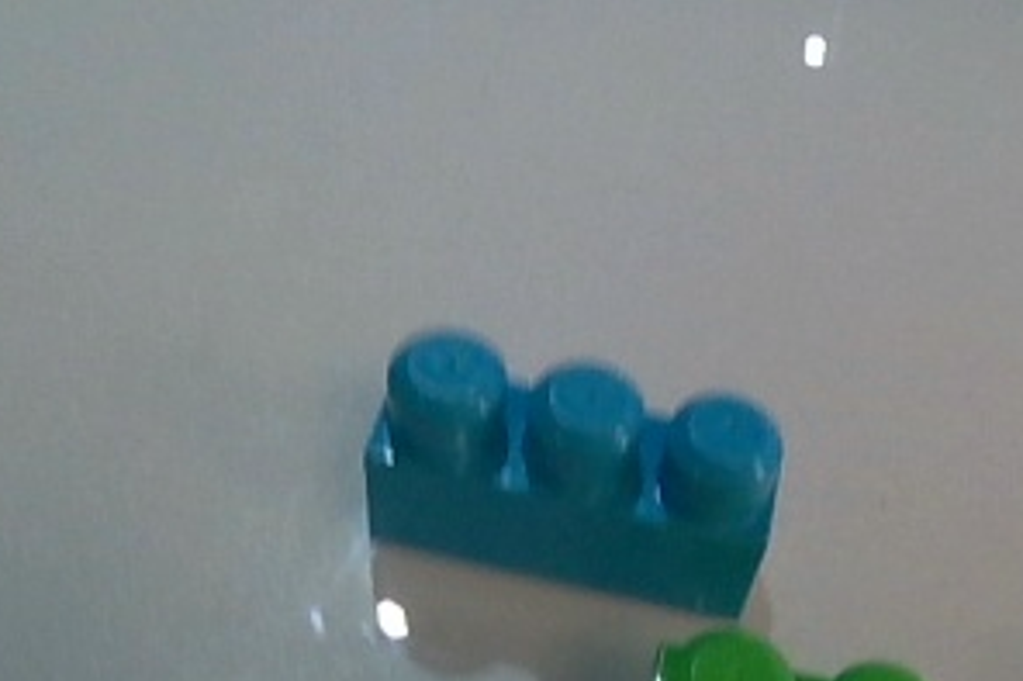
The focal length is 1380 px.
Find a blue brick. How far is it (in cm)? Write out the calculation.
Location: (551, 478)
Opposite edges: (374, 427), (773, 516)
Apparent span = sqrt((773 - 374)^2 + (516 - 427)^2) = 409 px
True span: about 9.2 cm
Distance = focal length * true span / apparent span = 1380 * 9.2 / 409 = 31.0 cm
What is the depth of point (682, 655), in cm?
27.7
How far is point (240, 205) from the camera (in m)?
0.411
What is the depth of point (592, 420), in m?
0.304
